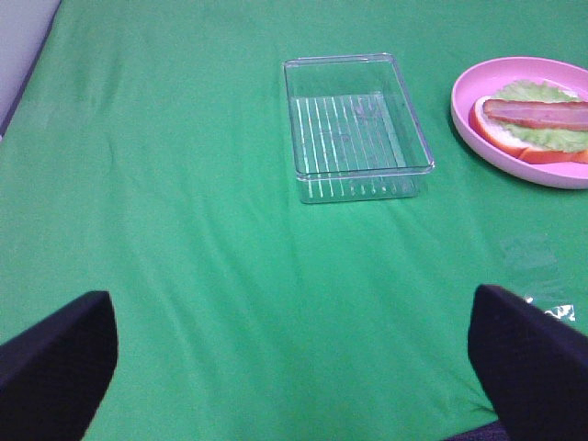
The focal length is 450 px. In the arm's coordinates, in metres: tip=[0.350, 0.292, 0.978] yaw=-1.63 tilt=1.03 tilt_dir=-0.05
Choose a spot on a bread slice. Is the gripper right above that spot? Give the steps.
Bread slice: pixel (491, 130)
Spot straight below the gripper: below the picture
Offset right in the picture ≈ 0.219 m
Offset up in the picture ≈ 0.314 m
Picture right, in the arm's axes = (cos(yaw), sin(yaw)) = (cos(-1.63), sin(-1.63)) = (-0.059, -0.998)
Picture up, in the arm's axes = (-sin(yaw), cos(yaw)) = (0.998, -0.059)
Move = offset right × picture right + offset up × picture up = 0.219 × (-0.059, -0.998) + 0.314 × (0.998, -0.059) = (0.300, -0.237) m
New position = tip + move = (0.350, 0.292) + (0.300, -0.237) = (0.650, 0.055) m
Distance to move = √(0.300² + (-0.237)²) = 0.382 m
Lined up (within 0.02 m)? 0.382 ≥ 0.02, so no
